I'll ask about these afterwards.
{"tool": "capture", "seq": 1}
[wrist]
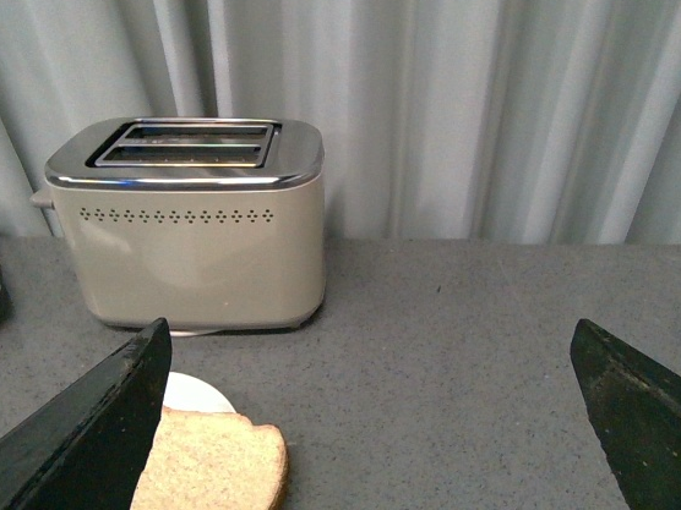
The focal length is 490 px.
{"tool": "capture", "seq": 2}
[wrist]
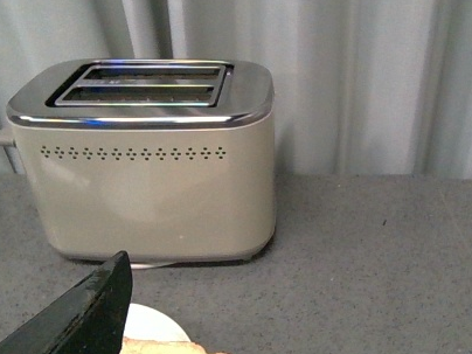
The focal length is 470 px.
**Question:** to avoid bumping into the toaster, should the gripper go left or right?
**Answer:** right

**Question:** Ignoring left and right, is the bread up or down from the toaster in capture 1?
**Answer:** down

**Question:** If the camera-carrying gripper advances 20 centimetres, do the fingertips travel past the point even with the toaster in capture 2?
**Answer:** no

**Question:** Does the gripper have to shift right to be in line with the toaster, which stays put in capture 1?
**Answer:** no

